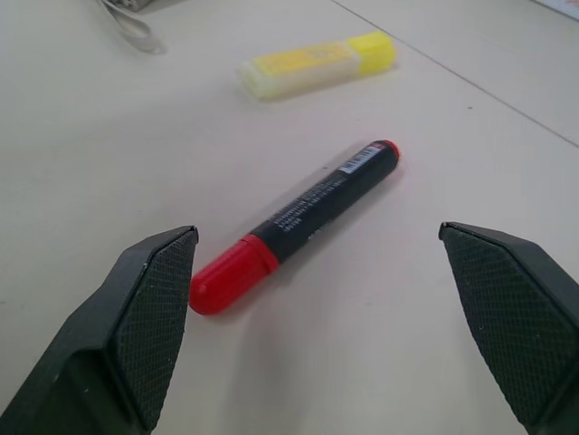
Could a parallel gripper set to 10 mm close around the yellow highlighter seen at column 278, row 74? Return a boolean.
False
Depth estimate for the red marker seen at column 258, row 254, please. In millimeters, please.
Maybe 139 mm.
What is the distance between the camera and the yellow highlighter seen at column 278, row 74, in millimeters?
The yellow highlighter seen at column 278, row 74 sits about 215 mm away.
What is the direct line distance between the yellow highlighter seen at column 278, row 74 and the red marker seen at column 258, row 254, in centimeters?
Approximately 12.6 cm.
